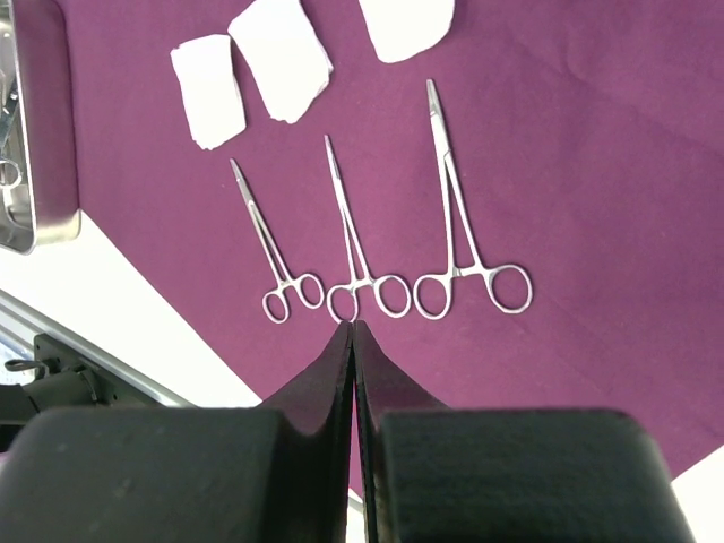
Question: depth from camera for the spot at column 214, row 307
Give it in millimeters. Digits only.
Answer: 365

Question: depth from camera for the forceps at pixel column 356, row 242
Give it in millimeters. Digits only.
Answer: 289

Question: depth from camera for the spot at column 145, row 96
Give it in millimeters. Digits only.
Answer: 359

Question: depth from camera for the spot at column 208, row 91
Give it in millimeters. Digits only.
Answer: 313

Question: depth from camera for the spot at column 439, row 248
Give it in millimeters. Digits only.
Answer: 264

